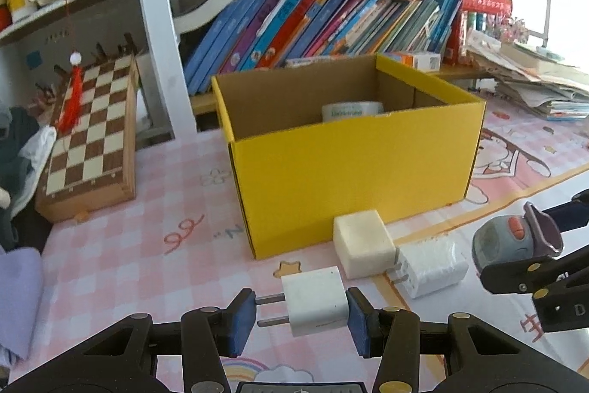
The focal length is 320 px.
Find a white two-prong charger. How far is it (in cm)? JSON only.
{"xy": [315, 301], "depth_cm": 13.4}
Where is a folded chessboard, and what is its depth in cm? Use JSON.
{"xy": [91, 140], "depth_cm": 35.9}
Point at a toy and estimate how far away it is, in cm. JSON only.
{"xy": [516, 241], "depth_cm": 15.9}
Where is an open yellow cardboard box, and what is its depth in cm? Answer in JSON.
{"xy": [345, 165], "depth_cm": 24.8}
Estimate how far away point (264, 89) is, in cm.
39.3
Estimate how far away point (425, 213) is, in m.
0.32
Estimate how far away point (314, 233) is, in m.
0.28
